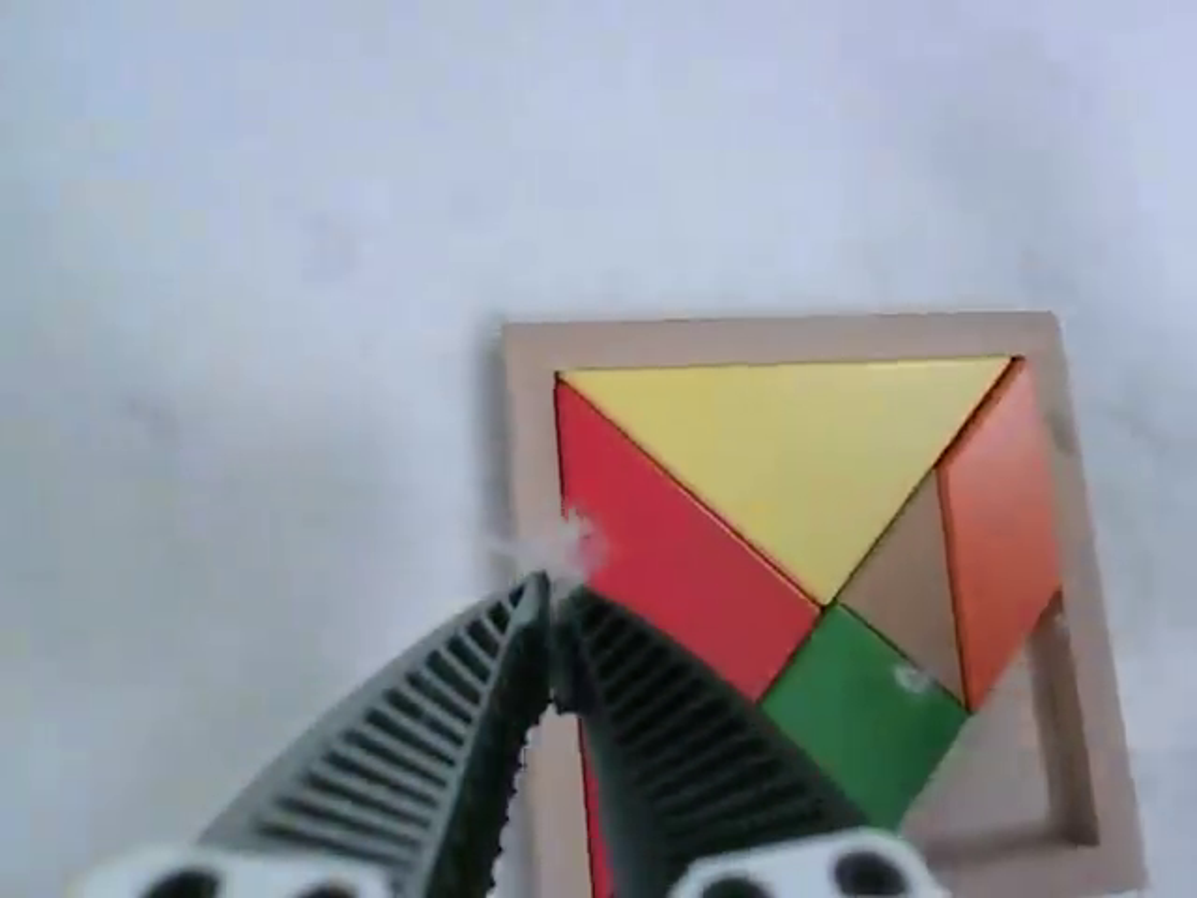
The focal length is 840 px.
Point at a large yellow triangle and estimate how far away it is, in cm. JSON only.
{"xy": [797, 438], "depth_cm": 16.2}
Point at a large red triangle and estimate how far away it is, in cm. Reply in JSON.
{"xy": [672, 552], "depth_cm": 15.5}
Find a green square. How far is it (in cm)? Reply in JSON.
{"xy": [859, 700], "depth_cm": 15.7}
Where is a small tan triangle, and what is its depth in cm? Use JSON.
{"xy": [917, 579], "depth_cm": 16.2}
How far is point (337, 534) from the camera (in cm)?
15.7
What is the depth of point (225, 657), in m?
0.151
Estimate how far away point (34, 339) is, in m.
0.153
